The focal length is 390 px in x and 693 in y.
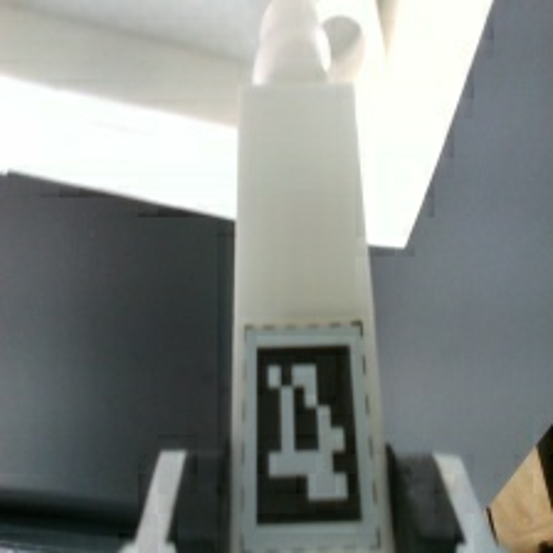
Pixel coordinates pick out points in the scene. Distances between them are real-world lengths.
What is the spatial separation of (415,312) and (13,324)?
0.855ft

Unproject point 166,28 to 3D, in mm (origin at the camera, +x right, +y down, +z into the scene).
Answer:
(-47, -56, 160)

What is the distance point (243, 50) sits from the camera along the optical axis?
16.4 centimetres

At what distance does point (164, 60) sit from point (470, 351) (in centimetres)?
21.5

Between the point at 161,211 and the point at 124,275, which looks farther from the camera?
the point at 124,275

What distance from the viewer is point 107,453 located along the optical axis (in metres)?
0.336

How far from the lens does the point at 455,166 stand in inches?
7.58

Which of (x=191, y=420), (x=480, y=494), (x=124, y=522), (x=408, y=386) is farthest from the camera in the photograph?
(x=124, y=522)

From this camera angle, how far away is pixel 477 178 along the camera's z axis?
0.642ft

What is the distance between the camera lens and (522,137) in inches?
7.27

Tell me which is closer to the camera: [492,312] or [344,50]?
[344,50]

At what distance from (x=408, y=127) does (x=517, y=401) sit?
20.4 centimetres

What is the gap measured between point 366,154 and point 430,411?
7.17 inches

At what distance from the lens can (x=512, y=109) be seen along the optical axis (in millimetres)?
178

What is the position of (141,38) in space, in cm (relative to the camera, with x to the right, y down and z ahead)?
(-5.7, -5.4, 16.2)

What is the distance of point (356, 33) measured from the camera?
0.454 ft

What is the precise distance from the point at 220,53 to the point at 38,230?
129 millimetres

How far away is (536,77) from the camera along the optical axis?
17.1 centimetres

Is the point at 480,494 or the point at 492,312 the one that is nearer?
the point at 492,312

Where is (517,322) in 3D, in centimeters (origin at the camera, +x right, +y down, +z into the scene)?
(14.8, 1.8, 24.6)

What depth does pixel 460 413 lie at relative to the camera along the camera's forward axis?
0.295m

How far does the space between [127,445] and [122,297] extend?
117 mm

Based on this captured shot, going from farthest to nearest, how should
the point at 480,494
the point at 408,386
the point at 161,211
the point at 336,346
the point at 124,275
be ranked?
the point at 480,494, the point at 408,386, the point at 124,275, the point at 161,211, the point at 336,346
